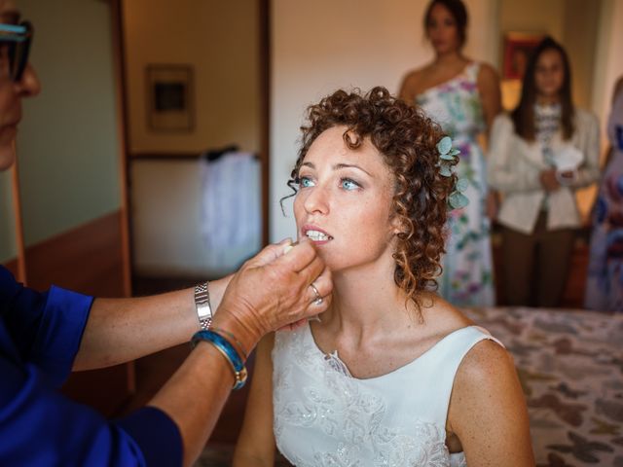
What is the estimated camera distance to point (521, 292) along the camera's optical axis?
3904 millimetres

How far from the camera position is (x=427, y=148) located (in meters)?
1.46

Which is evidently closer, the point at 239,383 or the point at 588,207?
the point at 239,383

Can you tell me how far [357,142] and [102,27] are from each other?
2103mm

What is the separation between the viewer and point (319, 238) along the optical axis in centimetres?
141

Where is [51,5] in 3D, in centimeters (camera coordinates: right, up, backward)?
(-107, 94, -247)

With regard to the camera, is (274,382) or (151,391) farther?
(151,391)

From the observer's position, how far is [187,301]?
1401mm

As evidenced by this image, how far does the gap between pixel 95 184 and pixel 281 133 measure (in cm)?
161

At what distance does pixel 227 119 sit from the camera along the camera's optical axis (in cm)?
600

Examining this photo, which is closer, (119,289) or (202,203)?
(119,289)

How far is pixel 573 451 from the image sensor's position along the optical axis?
65.3 inches

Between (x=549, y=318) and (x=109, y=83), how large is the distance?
2.42m

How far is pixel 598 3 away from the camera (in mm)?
4160

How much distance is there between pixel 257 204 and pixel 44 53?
310cm

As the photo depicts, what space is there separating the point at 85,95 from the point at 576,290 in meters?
3.70

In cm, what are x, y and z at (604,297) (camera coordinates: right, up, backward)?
(184, -40, -379)

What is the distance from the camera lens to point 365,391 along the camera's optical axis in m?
1.43

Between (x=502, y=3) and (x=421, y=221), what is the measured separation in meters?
3.20

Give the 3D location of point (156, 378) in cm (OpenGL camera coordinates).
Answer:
(-93, -87, -358)

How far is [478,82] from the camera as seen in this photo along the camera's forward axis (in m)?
3.55

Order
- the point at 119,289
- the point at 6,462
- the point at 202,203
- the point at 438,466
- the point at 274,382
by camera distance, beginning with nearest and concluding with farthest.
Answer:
the point at 6,462 < the point at 438,466 < the point at 274,382 < the point at 119,289 < the point at 202,203

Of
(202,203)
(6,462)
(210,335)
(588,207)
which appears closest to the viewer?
(6,462)
